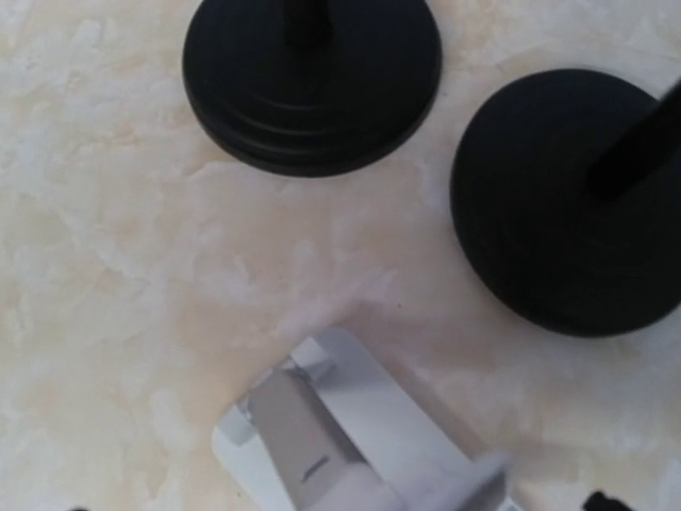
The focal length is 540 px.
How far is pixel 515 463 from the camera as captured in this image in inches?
7.46

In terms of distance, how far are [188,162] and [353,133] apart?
70 millimetres

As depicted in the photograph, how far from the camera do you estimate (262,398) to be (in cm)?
16.9

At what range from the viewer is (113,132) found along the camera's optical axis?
226 mm

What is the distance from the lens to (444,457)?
0.191 metres

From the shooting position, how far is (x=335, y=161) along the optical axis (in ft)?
0.691

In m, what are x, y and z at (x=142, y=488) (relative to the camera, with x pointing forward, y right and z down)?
(0.191, -0.073, 0.088)

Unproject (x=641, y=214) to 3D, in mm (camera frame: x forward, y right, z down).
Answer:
(192, 117, -16)

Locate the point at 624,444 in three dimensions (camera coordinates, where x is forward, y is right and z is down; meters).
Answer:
(0.189, 0.112, 0.073)

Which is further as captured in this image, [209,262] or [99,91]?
[99,91]

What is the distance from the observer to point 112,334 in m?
0.205

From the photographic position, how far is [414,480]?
18.9 centimetres

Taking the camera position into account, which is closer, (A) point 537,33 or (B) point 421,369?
(B) point 421,369

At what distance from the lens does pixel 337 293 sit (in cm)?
20.7

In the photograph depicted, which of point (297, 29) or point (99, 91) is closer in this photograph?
point (297, 29)

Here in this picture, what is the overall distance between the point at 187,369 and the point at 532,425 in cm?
13.2

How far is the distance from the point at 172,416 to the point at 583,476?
0.158 meters

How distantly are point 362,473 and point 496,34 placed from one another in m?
0.201

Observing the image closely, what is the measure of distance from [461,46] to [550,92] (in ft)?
0.155

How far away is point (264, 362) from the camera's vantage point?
0.660 feet

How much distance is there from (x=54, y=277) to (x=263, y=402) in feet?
0.364
